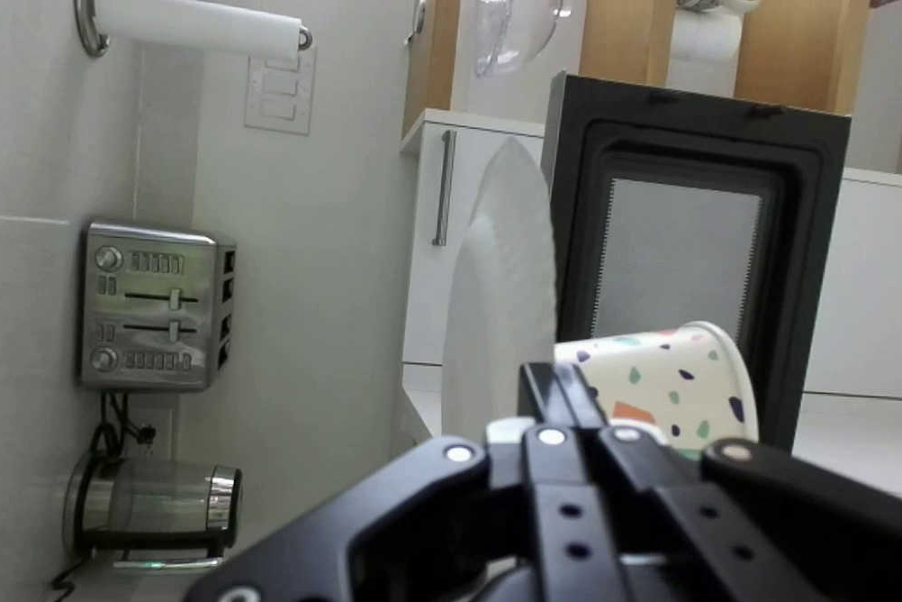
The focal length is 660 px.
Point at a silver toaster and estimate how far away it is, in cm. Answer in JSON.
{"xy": [161, 269], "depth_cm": 97.3}
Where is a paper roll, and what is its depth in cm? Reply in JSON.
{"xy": [709, 30], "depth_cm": 119.0}
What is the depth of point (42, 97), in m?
0.804
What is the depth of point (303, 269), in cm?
129.6
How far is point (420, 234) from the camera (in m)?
1.005
